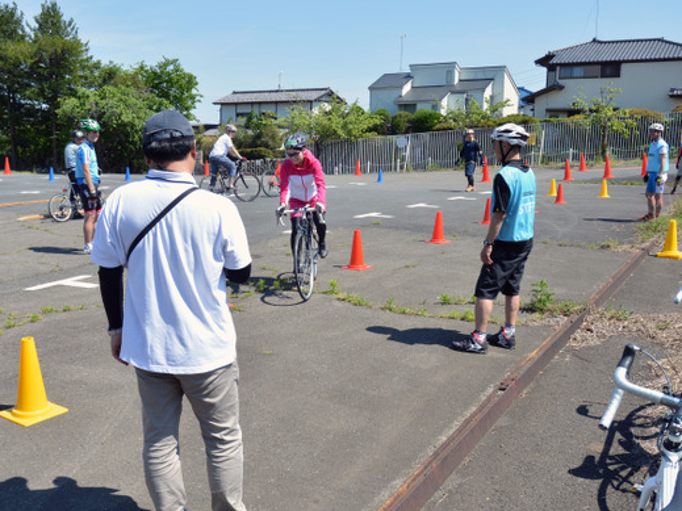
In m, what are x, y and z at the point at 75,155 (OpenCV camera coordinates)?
(-4.65, -1.75, 10.83)

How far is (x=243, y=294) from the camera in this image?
7.93 metres

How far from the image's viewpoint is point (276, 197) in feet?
61.9

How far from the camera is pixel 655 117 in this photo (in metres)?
32.4

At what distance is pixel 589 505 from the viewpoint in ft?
11.9

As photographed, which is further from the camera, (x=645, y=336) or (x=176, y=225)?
(x=645, y=336)

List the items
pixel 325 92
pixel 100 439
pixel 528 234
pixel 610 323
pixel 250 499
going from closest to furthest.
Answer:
1. pixel 250 499
2. pixel 100 439
3. pixel 528 234
4. pixel 610 323
5. pixel 325 92

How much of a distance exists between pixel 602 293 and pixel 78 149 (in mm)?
8276

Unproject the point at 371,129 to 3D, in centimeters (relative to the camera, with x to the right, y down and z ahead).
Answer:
(221, -938, 4736)

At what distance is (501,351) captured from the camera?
5.90 metres

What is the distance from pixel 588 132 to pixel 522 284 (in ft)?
88.8

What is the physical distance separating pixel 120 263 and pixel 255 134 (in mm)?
42399

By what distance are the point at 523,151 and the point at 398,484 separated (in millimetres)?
32586

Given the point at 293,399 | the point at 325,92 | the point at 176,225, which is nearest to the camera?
the point at 176,225

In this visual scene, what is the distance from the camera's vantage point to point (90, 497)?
334 centimetres

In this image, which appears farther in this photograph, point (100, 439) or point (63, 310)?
point (63, 310)

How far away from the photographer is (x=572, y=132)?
32839mm

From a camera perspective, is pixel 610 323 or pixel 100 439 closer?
pixel 100 439

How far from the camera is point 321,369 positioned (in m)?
5.35

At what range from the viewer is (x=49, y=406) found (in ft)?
14.4

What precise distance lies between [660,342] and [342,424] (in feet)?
12.3

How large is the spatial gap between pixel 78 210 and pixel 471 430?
502 inches

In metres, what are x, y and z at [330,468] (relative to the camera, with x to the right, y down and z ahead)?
(-0.06, 1.26, 3.75)
